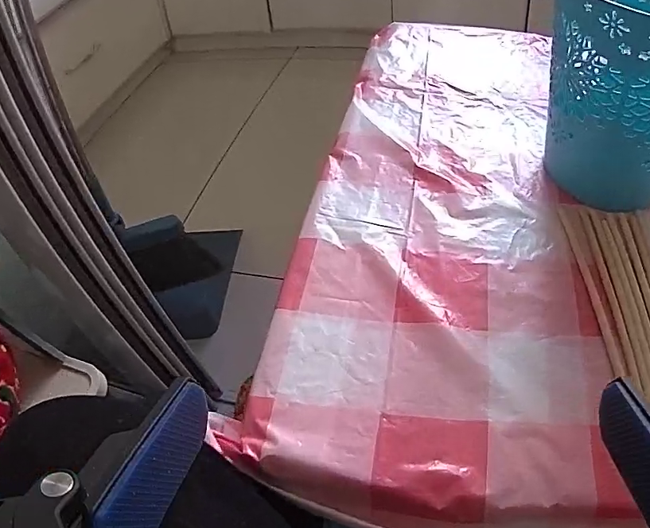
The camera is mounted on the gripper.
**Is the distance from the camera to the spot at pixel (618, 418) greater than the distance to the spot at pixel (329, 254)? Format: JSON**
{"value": false}

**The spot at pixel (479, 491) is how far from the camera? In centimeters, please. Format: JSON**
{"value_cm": 20.4}

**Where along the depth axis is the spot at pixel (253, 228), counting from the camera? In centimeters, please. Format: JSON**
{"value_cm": 95.6}

